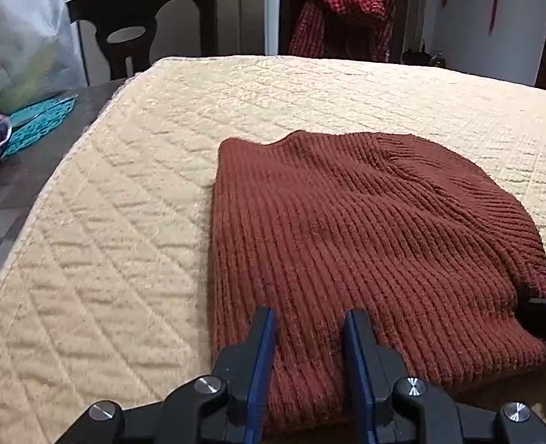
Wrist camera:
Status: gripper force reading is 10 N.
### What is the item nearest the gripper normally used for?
Wearing to keep warm

### Depth to pixel 91,9, please. Tell me briefly.
About 23.2 inches from the camera.

### How much distance separates the camera from pixel 517,204? Tell me briefly.
Maybe 6.5 inches.

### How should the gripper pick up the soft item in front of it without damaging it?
Pinch a fold gently and lift slowly

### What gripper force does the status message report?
The reported gripper force is 10 N.

### What distance separates the cream quilted table cover located at 112,235 from the camera? Tell me briefly.
I'd say 8.9 inches.

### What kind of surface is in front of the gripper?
It is a flat surface with a cream quilted cover over it.

### Please tell me the depth of the rust-red ribbed knit sweater located at 357,235 as seen from the camera. Tell me briefly.
Maybe 6.3 inches.

